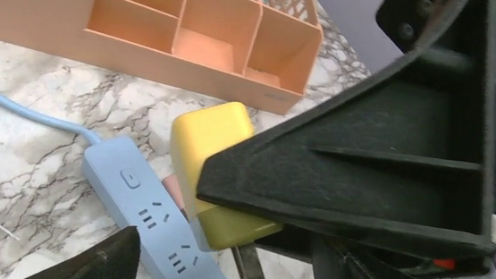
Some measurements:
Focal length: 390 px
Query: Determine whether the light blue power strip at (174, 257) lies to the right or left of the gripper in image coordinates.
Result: Left.
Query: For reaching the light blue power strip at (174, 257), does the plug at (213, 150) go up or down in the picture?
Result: Down.
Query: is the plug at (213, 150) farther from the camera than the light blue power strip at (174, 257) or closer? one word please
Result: Closer.
